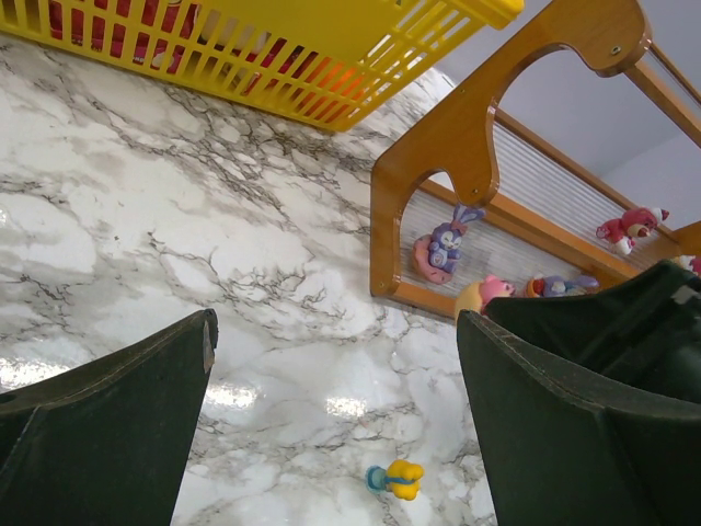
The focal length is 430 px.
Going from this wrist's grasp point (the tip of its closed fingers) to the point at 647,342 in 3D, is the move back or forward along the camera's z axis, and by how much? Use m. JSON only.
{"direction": "forward", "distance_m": 0.077}

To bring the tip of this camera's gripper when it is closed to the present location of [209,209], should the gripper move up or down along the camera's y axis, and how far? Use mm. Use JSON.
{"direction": "up", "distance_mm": 73}

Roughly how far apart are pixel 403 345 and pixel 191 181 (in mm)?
275

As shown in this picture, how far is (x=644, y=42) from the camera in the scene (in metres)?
0.287

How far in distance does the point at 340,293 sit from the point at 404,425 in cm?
15.0

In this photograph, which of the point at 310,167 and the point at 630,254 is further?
the point at 630,254

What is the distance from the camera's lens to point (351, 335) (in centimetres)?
43.8

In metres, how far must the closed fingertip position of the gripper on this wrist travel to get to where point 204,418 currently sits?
0.232

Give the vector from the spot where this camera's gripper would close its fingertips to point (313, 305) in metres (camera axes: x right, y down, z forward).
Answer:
(-0.033, 0.018, 0.277)

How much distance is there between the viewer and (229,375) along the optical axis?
353mm

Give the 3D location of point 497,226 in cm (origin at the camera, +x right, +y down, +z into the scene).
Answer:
(21.8, -6.4, 64.8)

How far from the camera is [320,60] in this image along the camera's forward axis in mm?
406

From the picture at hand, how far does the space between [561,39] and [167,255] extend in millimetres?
367

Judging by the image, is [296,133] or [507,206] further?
[296,133]

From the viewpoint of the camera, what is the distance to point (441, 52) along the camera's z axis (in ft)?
1.344

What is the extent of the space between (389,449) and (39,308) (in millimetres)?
316

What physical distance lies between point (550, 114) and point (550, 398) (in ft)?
3.024

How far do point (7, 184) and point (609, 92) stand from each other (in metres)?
0.926

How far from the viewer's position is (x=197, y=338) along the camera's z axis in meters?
0.134

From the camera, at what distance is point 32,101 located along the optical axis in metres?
0.342

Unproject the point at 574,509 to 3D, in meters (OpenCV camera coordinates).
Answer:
(0.038, 0.042, 0.073)

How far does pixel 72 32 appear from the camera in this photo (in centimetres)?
34.6

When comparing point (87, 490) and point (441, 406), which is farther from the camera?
point (441, 406)

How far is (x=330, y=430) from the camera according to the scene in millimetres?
386

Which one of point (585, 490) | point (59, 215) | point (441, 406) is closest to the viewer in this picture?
point (585, 490)

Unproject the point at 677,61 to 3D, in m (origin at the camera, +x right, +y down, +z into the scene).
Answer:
(0.557, -0.354, 0.730)

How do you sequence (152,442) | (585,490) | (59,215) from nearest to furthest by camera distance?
(585,490) < (152,442) < (59,215)
